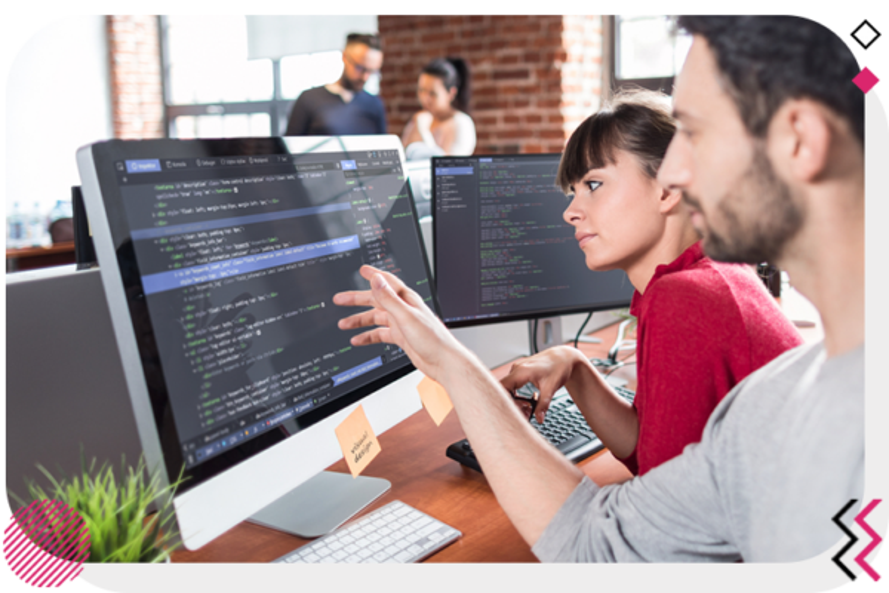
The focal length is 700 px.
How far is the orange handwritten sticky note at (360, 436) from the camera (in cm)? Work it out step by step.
Edge pixels: (359, 404), (353, 477)
True span ≈ 9.3 cm
Apparent span = √((359 − 353)² + (477 − 404)²) = 73 px
Distance from the camera = focal length × true span ÷ apparent span = 700 × 9.3 ÷ 73 = 89.2 cm
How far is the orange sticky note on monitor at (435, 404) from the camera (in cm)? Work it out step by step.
Edge pixels: (422, 378), (446, 417)
True span ≈ 6.7 cm
Apparent span = √((446 − 422)² + (417 − 378)²) = 46 px
Distance from the camera = focal length × true span ÷ apparent span = 700 × 6.7 ÷ 46 = 102.0 cm
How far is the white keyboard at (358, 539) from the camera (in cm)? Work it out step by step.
Edge pixels: (272, 561), (461, 534)
True span ≈ 22.0 cm
Apparent span = √((461 − 272)² + (561 − 534)²) = 191 px
Distance from the camera = focal length × true span ÷ apparent span = 700 × 22.0 ÷ 191 = 80.6 cm
